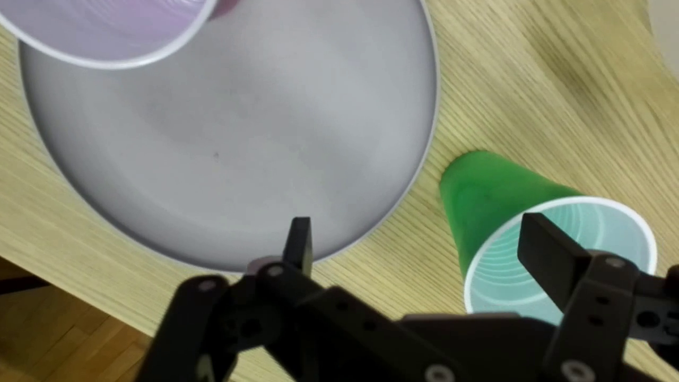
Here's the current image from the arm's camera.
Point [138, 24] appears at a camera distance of 237 millimeters.
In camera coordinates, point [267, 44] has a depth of 246 millimeters.
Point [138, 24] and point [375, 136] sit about 164 millimeters from each other.
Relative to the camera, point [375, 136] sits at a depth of 270 millimeters.
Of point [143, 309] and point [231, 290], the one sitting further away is point [143, 309].
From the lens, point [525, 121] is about 275 millimeters away.
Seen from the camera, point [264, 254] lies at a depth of 298 millimeters.
